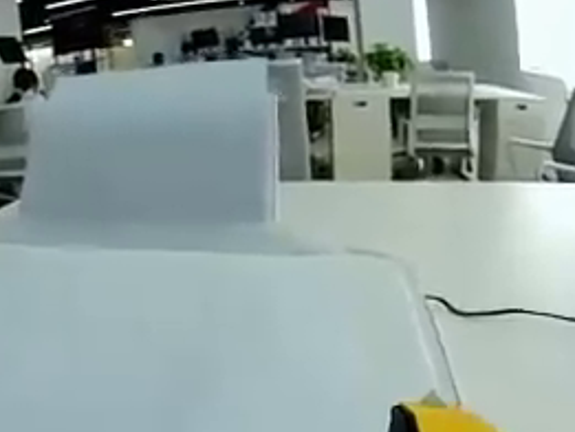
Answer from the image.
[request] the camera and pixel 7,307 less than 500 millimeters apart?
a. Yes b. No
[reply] a
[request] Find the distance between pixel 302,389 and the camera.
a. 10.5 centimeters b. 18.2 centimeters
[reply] b
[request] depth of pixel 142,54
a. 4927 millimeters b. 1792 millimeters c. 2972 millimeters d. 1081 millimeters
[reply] a
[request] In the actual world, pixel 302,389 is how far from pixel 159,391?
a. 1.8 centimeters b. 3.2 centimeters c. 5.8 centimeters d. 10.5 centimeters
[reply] c
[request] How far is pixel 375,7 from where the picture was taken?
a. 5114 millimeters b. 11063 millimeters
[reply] a
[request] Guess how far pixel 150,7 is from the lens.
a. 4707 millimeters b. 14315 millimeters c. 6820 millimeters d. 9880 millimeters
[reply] a
